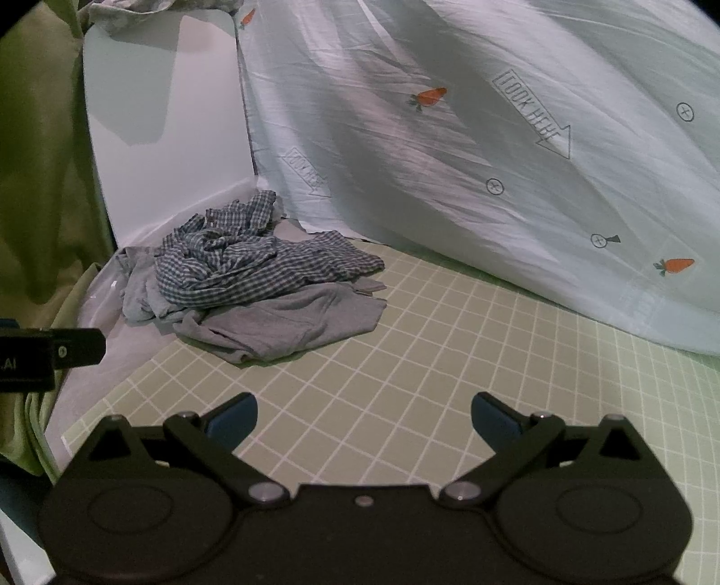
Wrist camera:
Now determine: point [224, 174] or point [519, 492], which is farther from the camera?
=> That's point [224, 174].
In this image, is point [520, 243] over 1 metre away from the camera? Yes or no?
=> no
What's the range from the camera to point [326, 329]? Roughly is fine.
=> Point [326, 329] sits about 0.44 metres away.
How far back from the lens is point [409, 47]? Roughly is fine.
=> Approximately 0.49 metres.
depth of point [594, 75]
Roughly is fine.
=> Roughly 0.33 metres from the viewpoint.
